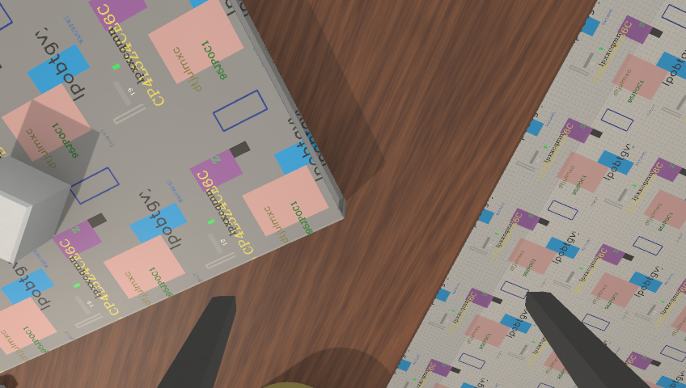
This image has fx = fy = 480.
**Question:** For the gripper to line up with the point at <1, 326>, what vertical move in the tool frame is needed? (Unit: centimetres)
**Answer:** down 6

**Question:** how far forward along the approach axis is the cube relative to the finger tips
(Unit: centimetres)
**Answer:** 6

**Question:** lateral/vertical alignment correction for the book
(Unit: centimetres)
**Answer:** left 9, up 1

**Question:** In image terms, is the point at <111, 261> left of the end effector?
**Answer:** yep

